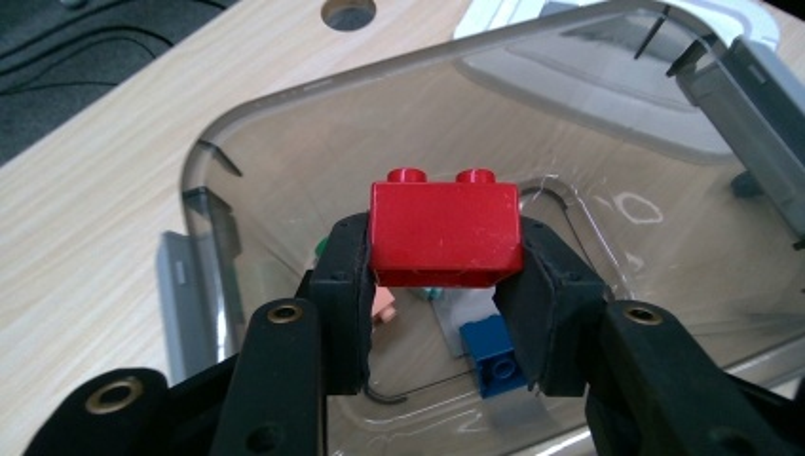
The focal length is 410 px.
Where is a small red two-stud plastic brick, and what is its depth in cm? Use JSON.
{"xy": [445, 242], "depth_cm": 9.3}
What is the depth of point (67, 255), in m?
0.288
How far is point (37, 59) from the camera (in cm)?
116.7
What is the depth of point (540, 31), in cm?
18.4
